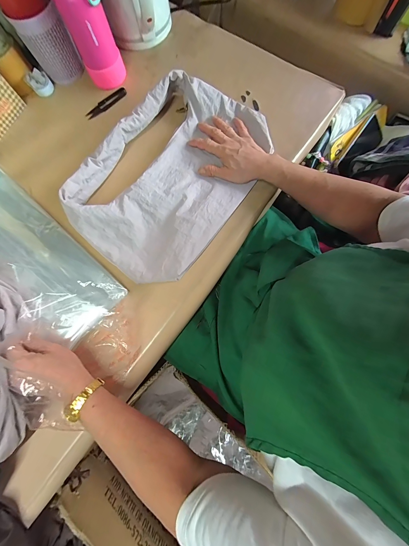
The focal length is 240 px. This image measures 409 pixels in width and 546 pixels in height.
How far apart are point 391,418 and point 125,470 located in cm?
31.5

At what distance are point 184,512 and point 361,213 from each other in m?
0.47

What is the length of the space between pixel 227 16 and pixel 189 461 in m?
1.03

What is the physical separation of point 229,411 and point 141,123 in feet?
1.83

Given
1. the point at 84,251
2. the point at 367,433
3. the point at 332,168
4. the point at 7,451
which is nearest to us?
the point at 367,433

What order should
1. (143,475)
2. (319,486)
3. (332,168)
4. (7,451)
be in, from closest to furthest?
1. (319,486)
2. (143,475)
3. (7,451)
4. (332,168)

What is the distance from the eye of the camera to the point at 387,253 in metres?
0.25

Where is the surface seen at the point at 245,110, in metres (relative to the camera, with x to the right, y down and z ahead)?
(0.083, -0.328, 0.477)

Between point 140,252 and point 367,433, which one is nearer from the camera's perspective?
point 367,433

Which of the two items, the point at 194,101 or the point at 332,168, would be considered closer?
the point at 194,101

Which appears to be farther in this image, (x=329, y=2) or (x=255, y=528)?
(x=329, y=2)

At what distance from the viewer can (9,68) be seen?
1.570 ft

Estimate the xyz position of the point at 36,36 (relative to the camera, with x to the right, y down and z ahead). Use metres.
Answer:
(-0.314, -0.442, 0.441)

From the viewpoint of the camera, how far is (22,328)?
0.35m

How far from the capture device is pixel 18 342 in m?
0.34

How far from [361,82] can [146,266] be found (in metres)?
0.67

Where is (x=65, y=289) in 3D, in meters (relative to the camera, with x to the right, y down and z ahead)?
(-0.236, 0.028, 0.402)

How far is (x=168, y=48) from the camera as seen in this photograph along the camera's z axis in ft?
1.77

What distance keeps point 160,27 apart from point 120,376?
2.355 ft

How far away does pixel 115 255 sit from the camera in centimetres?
41.9

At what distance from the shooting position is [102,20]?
1.419 feet

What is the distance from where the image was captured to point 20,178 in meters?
0.56

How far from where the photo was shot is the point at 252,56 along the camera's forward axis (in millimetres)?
533
